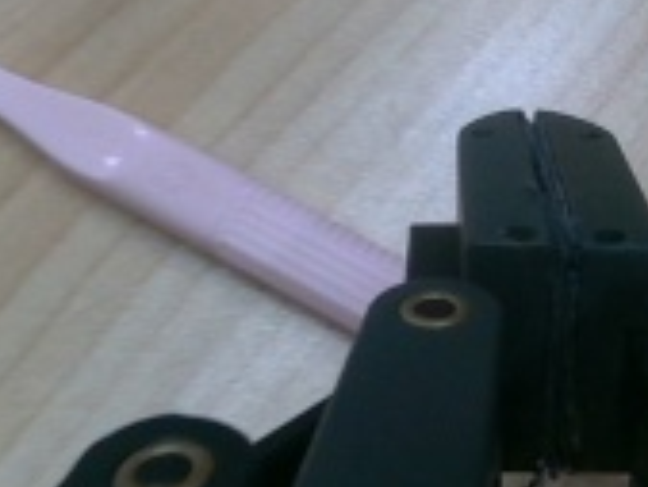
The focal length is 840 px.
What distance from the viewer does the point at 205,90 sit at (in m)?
0.140

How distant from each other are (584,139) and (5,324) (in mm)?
87

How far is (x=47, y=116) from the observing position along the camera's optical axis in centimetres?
13.9

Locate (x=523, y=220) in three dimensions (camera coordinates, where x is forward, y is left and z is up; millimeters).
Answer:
(83, -20, 2)

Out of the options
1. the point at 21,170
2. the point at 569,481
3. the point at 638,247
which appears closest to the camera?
the point at 638,247

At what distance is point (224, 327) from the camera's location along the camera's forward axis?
0.126 meters

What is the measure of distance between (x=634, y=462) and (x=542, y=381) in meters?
0.012

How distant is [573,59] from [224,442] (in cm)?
9.5

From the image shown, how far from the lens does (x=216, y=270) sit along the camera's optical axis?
0.129 metres

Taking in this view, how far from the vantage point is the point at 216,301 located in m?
0.128

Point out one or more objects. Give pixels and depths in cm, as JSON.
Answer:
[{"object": "pink toothbrush", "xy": [86, 139], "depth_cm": 13.7}]

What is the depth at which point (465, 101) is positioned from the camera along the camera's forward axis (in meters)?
0.133

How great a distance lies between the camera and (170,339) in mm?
127

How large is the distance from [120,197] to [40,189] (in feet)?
0.042

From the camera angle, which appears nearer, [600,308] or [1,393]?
[600,308]

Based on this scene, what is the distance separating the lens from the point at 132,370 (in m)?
0.126

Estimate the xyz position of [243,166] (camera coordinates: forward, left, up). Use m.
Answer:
(0.134, 0.012, 0.012)

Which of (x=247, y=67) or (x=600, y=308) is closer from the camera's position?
(x=600, y=308)
